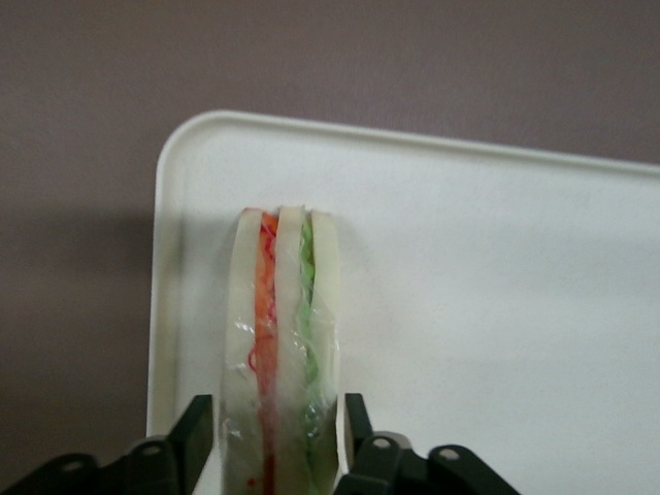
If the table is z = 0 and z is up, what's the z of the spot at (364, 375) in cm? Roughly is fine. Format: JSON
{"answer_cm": 0}

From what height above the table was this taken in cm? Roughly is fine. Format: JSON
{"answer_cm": 22}

